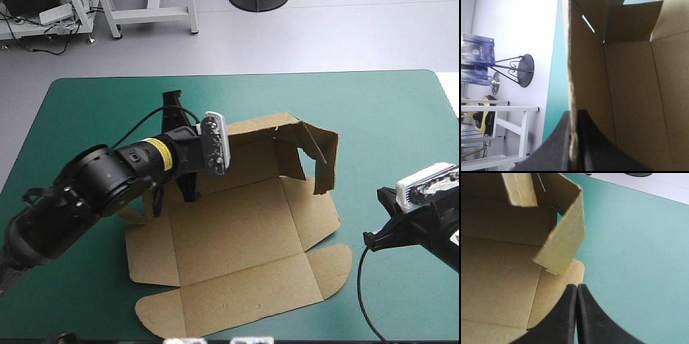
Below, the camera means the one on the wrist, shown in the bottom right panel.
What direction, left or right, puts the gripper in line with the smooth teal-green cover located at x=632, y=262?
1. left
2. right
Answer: 2
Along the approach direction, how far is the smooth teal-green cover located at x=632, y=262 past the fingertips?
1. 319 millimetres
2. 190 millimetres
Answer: 1
